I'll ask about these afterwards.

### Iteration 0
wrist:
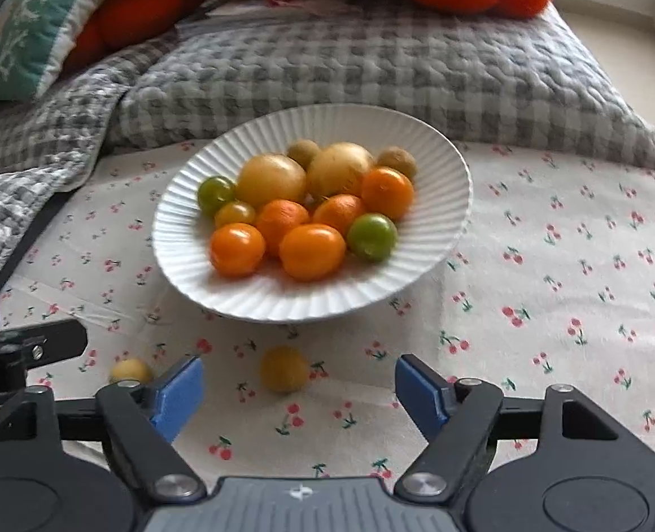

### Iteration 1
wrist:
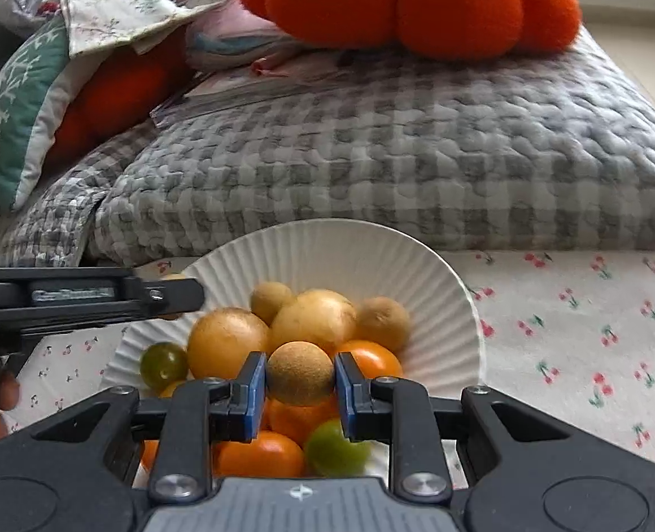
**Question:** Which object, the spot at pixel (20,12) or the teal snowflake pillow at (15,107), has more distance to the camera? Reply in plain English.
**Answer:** That would be the spot at pixel (20,12).

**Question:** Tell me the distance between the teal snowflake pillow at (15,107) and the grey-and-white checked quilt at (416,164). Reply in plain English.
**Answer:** Roughly 47.7 cm in a straight line.

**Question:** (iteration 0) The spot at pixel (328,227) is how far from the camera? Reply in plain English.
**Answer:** The spot at pixel (328,227) sits about 23.9 cm away.

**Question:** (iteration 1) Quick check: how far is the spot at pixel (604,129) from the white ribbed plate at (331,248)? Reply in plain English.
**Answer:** Close to 20.4 cm.

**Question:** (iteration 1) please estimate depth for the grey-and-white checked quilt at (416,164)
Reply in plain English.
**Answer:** I'd say 26.9 cm.

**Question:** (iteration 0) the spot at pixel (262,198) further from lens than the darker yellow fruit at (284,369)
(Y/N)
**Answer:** Y.

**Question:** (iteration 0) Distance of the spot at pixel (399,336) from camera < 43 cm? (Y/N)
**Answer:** Y.

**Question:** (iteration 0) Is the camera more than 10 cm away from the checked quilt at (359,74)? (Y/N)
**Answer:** Y.

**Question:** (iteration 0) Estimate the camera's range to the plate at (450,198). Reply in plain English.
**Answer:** About 25.2 cm.

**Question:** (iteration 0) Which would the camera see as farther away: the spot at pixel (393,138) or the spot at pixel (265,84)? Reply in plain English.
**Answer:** Looks like the spot at pixel (265,84).

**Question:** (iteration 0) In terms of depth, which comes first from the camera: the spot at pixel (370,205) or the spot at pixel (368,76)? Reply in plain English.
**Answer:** The closer one is the spot at pixel (370,205).

